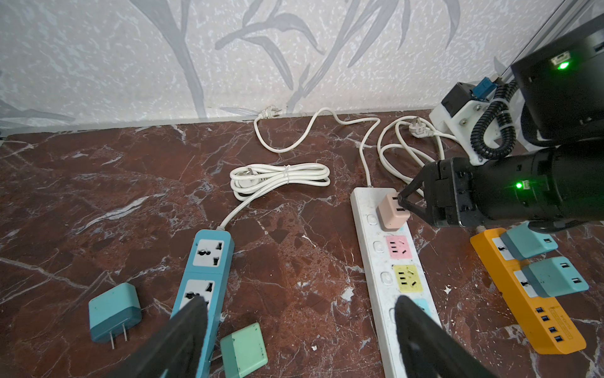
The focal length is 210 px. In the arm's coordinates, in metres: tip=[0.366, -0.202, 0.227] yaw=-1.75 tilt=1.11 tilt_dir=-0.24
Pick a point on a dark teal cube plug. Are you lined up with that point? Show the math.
Dark teal cube plug: pixel (552, 276)
Going straight down, the gripper lands at: (278, 341)
Offset right in the image ≈ 0.361 m
Offset up in the image ≈ 0.063 m
Image right, in the arm's axes = (cos(yaw), sin(yaw)) = (cos(-1.75), sin(-1.75)) = (-0.178, -0.984)
Image up, in the arm's axes = (-sin(yaw), cos(yaw)) = (0.984, -0.178)
Move = offset right · image right + offset up · image up = 0.361 · (-0.178, -0.984) + 0.063 · (0.984, -0.178) = (-0.002, -0.366) m
Goal = tip + move = (0.366, -0.202) + (-0.002, -0.366) = (0.364, -0.568) m
Distance to move = √((-0.002)² + (-0.366)²) = 0.366 m
Lined up (within 0.02 m)? 0.366 ≥ 0.02, so no
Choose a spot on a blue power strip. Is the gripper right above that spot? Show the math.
Blue power strip: pixel (210, 256)
Going straight down, the gripper lands at: (278, 341)
Offset right in the image ≈ -0.096 m
Offset up in the image ≈ 0.088 m
Image right, in the arm's axes = (cos(yaw), sin(yaw)) = (cos(-1.75), sin(-1.75)) = (-0.178, -0.984)
Image up, in the arm's axes = (-sin(yaw), cos(yaw)) = (0.984, -0.178)
Move = offset right · image right + offset up · image up = -0.096 · (-0.178, -0.984) + 0.088 · (0.984, -0.178) = (0.104, 0.079) m
Goal = tip + move = (0.366, -0.202) + (0.104, 0.079) = (0.470, -0.123) m
Distance to move = √(0.104² + 0.079²) = 0.131 m
Lined up (within 0.02 m)? 0.131 ≥ 0.02, so no
